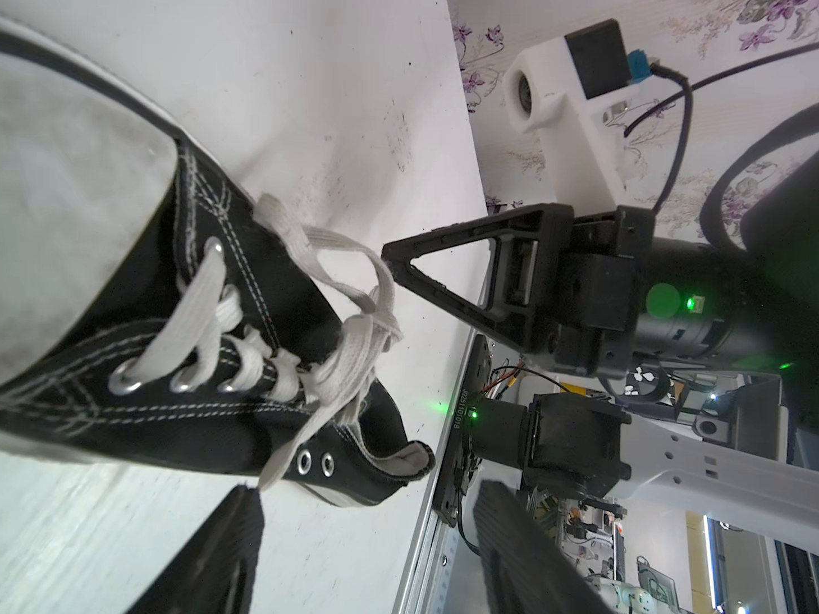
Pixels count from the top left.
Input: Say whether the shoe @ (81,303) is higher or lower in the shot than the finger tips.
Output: higher
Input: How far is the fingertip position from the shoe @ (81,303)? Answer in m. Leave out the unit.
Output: 0.078
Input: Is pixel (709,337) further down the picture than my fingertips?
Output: no
